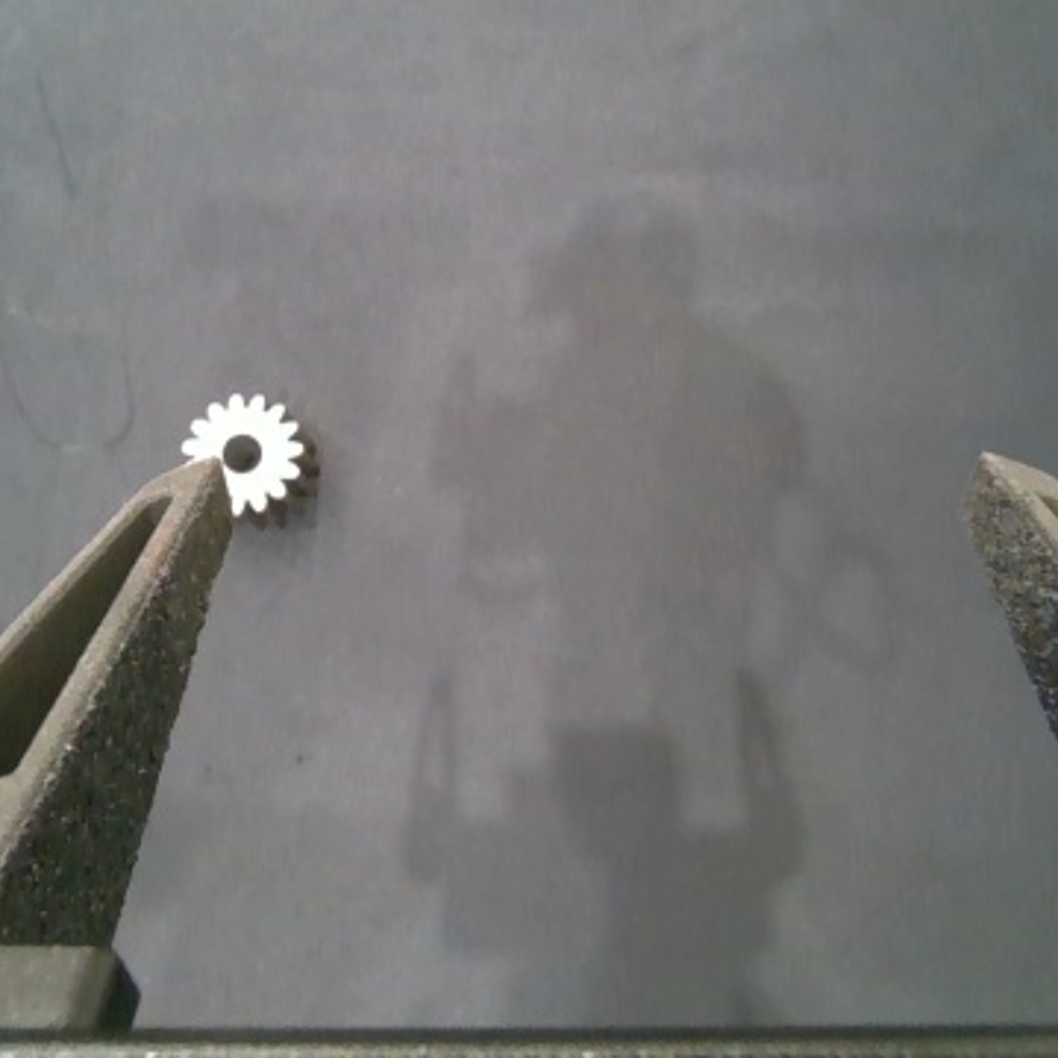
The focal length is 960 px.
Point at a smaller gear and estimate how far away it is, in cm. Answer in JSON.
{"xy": [245, 436], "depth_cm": 33.1}
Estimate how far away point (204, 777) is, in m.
0.335
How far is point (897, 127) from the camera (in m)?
0.363
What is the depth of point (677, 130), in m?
0.368
